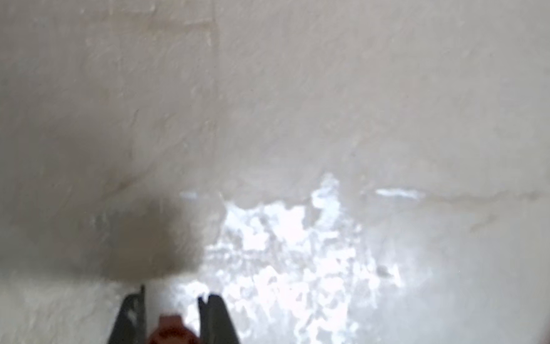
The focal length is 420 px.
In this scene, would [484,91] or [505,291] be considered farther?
[505,291]

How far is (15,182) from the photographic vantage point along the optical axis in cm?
9.0

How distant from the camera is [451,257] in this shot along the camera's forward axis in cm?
13.2

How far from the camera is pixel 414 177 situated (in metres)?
0.12

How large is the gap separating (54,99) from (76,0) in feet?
0.07

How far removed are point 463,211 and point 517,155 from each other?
0.02 meters

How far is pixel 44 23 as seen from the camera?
0.08 metres

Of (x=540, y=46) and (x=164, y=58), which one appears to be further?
(x=540, y=46)

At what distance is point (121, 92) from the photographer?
9.0 cm

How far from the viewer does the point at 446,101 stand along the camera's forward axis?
0.379ft

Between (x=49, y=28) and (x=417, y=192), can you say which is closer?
(x=49, y=28)

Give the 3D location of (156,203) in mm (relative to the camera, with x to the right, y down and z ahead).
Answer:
(-29, 7, 102)

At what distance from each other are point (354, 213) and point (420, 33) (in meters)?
0.04

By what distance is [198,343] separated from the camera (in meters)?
0.08

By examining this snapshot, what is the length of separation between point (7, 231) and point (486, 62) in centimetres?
12.3

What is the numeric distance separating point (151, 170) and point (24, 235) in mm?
34

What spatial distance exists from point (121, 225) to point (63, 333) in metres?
0.03

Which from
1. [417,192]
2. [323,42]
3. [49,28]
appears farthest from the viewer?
[417,192]

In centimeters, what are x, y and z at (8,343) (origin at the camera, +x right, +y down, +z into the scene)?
(-6.7, 4.1, 10.3)

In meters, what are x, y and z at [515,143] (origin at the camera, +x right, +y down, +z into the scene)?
(0.059, -0.009, 0.125)

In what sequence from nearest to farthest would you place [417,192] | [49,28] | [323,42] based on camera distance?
[49,28] → [323,42] → [417,192]

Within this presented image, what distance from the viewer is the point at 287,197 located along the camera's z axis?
0.11 meters

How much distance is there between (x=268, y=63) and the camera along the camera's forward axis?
0.323 feet
